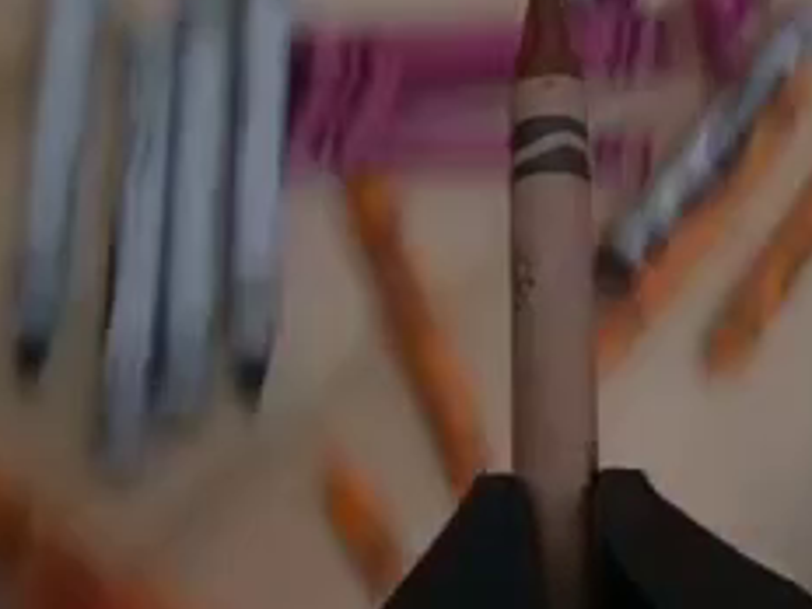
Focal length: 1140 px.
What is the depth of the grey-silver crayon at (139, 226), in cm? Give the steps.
Real span ~ 7.9 cm
Endpoints: (120, 467), (156, 24)
Apparent span = sqrt((156 - 120)**2 + (467 - 24)**2) = 444 px
Distance from the camera = focal length * real span / apparent span = 1140 * 7.9 / 444 = 20.3 cm
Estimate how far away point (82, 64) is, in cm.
19.4
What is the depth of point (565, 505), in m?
0.095
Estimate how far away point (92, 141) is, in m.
0.198
